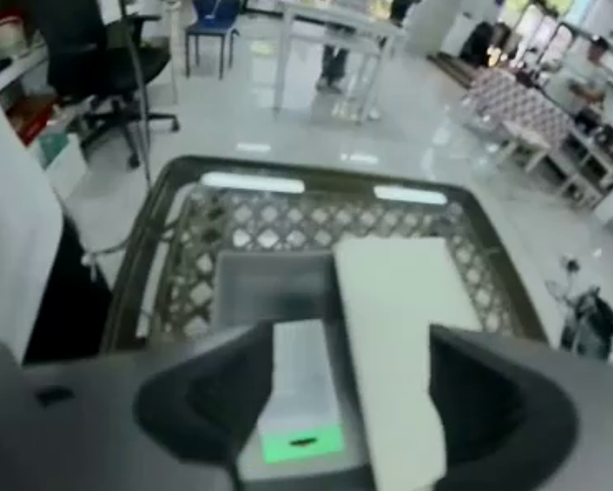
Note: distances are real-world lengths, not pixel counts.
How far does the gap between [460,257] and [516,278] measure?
11.5cm

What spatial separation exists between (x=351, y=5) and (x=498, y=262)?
2119 millimetres

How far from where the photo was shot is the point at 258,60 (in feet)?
7.73

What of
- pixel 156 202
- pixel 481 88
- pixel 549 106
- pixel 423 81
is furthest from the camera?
pixel 423 81

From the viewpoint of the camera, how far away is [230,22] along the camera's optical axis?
1738 millimetres

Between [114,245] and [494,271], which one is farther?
[114,245]

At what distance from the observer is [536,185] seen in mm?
1924

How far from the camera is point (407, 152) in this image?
5.850ft

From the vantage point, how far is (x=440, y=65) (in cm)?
406.2

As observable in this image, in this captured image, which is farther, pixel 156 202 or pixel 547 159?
pixel 547 159

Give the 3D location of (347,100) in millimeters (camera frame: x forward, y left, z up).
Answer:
(2120, -377, 1410)

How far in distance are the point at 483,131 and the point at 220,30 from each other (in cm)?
313.2

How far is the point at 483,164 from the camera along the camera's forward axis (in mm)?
1929

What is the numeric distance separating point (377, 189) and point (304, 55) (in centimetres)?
328.4

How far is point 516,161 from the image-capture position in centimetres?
213.8

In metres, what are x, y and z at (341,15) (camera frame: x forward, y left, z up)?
(1.134, -0.172, 1.416)

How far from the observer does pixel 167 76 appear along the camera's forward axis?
185.5 cm

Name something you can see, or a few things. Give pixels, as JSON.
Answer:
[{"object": "brown lattice basket", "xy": [205, 228]}, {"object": "grey small package", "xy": [298, 402]}, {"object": "larger cream box", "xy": [395, 319]}]
